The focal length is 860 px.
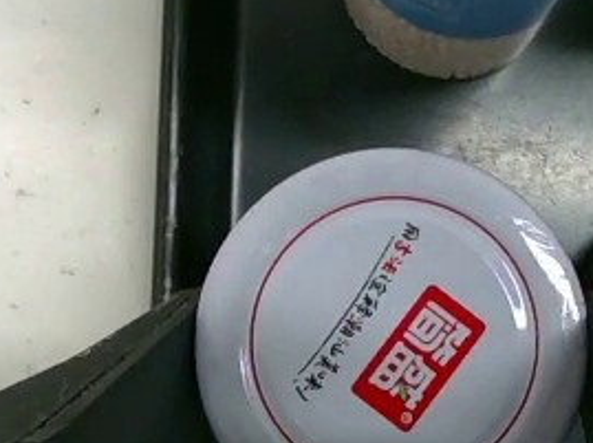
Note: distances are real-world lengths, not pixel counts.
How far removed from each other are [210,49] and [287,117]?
1.05 inches

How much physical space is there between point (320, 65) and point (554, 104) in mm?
65

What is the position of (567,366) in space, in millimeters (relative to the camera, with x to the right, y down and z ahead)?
(40, 21, 122)

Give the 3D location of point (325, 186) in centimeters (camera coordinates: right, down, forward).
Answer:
(0.5, -0.5, 13.0)

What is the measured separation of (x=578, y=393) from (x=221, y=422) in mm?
53

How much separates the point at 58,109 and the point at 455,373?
0.151 m

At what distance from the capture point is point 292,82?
9.19 inches

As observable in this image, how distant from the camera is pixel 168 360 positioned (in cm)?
12.9

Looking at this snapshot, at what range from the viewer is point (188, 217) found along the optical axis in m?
0.214

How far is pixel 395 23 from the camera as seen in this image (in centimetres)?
19.8

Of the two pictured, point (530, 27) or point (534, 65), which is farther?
point (534, 65)

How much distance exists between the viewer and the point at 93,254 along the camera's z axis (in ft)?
0.764

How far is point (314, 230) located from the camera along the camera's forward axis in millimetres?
129

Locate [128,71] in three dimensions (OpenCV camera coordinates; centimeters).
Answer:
(-4.3, -4.0, 23.6)

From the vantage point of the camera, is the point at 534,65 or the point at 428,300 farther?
the point at 534,65

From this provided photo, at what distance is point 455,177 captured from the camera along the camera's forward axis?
0.128 m

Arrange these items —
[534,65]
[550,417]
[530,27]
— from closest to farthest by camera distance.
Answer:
[550,417]
[530,27]
[534,65]

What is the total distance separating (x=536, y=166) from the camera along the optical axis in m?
0.229

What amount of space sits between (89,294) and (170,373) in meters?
0.107

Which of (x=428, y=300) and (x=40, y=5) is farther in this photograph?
(x=40, y=5)

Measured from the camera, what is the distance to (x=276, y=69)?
0.767 ft

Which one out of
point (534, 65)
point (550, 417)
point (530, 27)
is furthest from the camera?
point (534, 65)

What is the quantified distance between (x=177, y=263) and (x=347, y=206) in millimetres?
90
